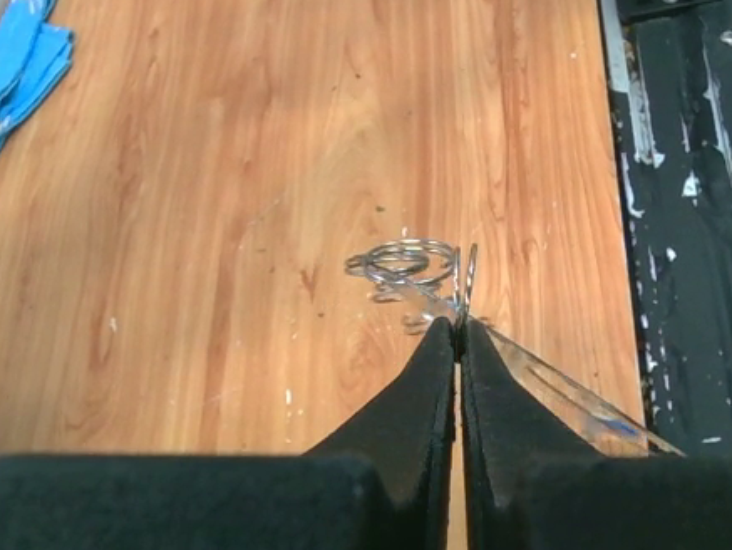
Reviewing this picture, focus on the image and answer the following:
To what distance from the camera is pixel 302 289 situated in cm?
48.4

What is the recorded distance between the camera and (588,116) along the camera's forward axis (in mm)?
446

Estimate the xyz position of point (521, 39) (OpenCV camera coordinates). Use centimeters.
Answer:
(10.9, -16.4, 48.7)

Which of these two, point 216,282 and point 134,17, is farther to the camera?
point 134,17

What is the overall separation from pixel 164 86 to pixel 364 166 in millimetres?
207

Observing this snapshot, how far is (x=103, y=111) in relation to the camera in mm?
619

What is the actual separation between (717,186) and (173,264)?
0.368m

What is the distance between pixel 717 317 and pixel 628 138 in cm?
12.5

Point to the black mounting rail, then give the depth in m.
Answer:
(709, 247), 0.388 m

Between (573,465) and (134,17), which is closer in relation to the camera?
(573,465)

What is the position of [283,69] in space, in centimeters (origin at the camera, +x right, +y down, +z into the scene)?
(-6.2, -15.8, 56.0)

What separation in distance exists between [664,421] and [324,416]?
19.7 centimetres

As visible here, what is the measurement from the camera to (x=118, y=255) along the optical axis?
555 millimetres

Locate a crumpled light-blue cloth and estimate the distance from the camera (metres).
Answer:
(7, 77), 0.653 metres

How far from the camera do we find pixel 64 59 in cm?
65.2

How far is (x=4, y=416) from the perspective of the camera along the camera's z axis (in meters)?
0.541

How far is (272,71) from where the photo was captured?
1.851 feet

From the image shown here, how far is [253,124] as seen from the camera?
552 mm

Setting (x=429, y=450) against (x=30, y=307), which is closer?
(x=429, y=450)

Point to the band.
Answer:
(575, 396)
